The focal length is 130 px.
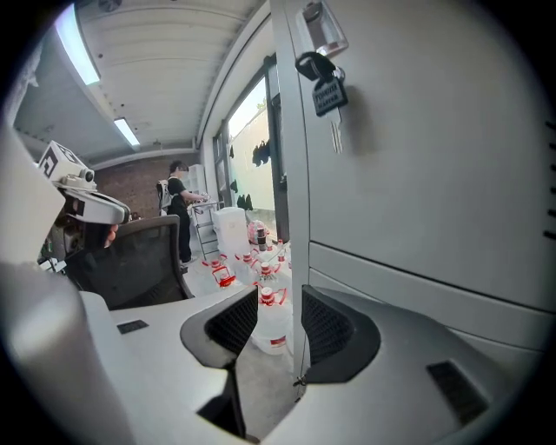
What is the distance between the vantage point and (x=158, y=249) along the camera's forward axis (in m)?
0.481

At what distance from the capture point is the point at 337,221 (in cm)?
10.1

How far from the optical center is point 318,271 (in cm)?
13.0

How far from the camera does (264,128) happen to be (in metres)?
1.322

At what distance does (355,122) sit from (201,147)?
4219mm

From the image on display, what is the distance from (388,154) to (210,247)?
282.3 centimetres

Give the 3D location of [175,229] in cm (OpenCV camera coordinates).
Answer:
(-47.0, 3.1, 51.4)

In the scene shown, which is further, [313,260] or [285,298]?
[285,298]

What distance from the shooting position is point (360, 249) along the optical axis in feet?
0.291

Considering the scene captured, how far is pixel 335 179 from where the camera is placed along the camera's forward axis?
0.307 feet

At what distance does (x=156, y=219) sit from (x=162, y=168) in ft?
13.119

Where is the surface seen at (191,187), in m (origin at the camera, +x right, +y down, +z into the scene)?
(-2.411, -0.976, 3.207)

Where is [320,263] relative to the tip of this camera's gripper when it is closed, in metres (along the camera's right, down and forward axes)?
(0.049, -0.011, 0.019)

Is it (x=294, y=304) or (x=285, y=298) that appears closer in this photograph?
(x=294, y=304)

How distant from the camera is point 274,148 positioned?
1163 millimetres

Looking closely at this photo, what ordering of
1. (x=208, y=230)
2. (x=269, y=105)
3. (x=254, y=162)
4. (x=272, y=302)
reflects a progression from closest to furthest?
(x=272, y=302) < (x=269, y=105) < (x=254, y=162) < (x=208, y=230)

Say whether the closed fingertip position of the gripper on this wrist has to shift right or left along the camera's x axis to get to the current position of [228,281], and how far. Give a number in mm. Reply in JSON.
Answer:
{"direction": "left", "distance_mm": 311}

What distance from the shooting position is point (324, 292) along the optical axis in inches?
3.39

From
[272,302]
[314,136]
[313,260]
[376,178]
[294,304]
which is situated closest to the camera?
[376,178]

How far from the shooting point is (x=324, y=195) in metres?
0.106

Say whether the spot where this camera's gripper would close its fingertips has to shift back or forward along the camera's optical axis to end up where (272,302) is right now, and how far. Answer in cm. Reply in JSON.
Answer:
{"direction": "forward", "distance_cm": 51.3}

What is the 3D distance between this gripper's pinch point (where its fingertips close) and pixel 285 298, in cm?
65.0

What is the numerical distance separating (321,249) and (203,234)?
9.998 ft

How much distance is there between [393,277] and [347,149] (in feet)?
0.315

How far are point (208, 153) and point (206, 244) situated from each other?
2.326 metres

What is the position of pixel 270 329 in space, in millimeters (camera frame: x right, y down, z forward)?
(-40, 569, 579)

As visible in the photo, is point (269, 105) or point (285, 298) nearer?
point (285, 298)
